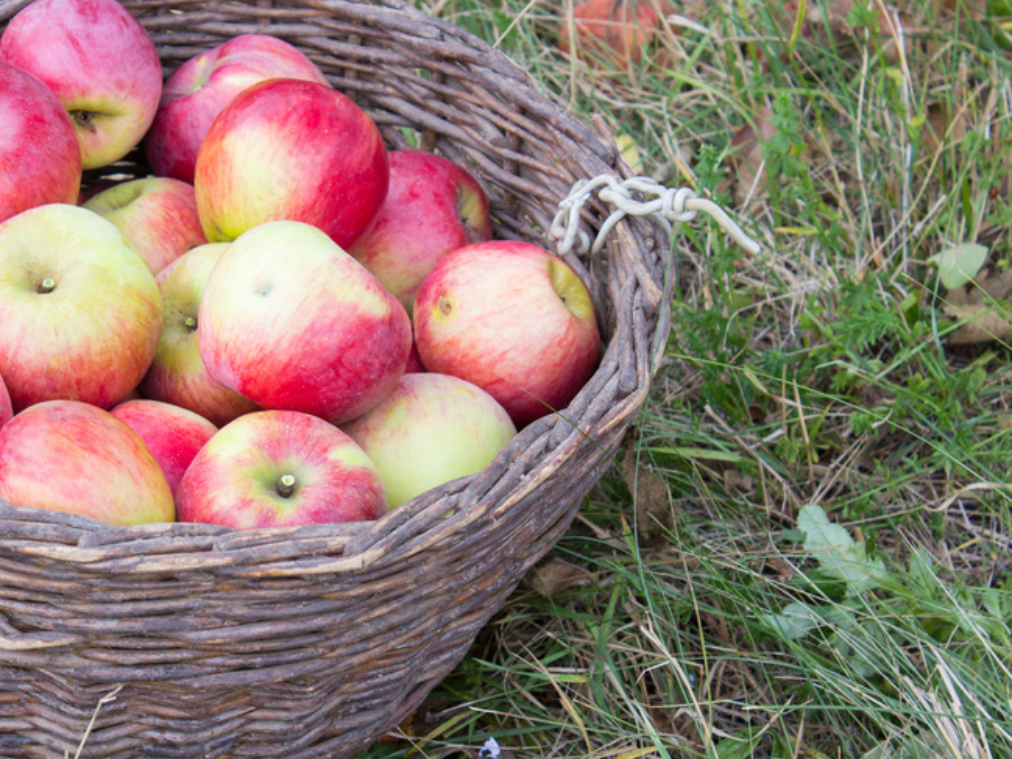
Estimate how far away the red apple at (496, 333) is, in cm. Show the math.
Edges: (427, 275), (590, 375)
Physical size ≈ 6.6 cm
Size in the image = sqrt((590 - 427)^2 + (375 - 275)^2) = 191 px
Focal length ≈ 3110 px
Depth = focal length * physical size / size in the image = 3110 * 6.6 / 191 = 107.5 cm
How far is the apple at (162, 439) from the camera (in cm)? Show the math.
Edges: (111, 409), (176, 495)
Physical size ≈ 3.6 cm
Size in the image = sqrt((176 - 111)^2 + (495 - 409)^2) = 108 px
Depth = focal length * physical size / size in the image = 3110 * 3.6 / 108 = 103.7 cm
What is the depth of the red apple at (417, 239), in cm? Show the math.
Edges: (365, 267), (464, 170)
Physical size ≈ 5.0 cm
Size in the image = sqrt((464 - 365)^2 + (267 - 170)^2) = 139 px
Depth = focal length * physical size / size in the image = 3110 * 5.0 / 139 = 111.9 cm
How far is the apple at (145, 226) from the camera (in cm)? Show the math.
Edges: (83, 204), (206, 240)
Physical size ≈ 4.7 cm
Size in the image = sqrt((206 - 83)^2 + (240 - 204)^2) = 128 px
Depth = focal length * physical size / size in the image = 3110 * 4.7 / 128 = 114.2 cm
